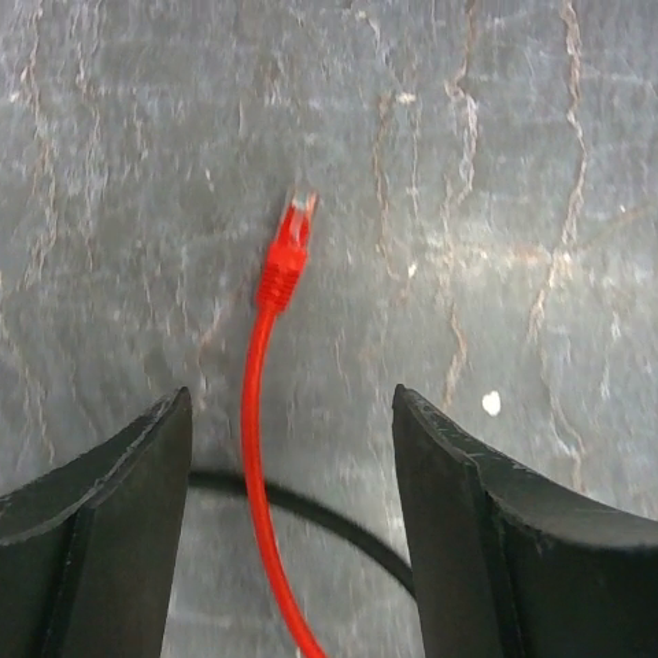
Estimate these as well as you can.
**State the lateral offset of the red plug seen at (285, 261) with respect to the gripper tips. Answer in centimetres.**
left: 0.3cm

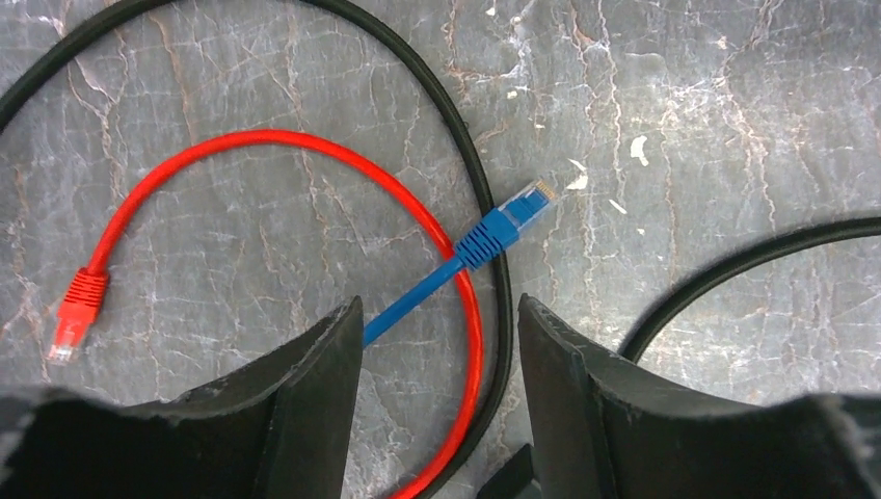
**State the lateral offset of the red plug with respect to the gripper tips.
A) left: 15.5cm B) right: 15.5cm**
A

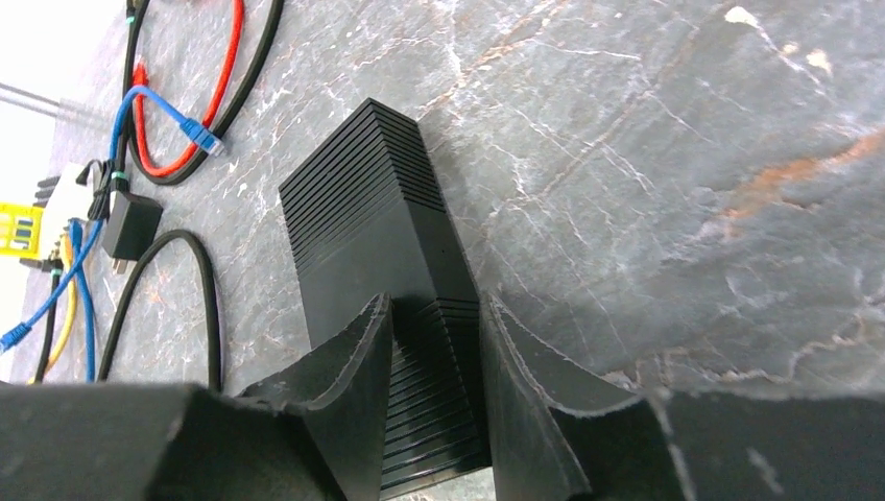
**State the lateral offset of the small power adapter seen at (137, 213) with respect to the gripper tips.
A) left: 23.9cm B) right: 23.9cm**
A

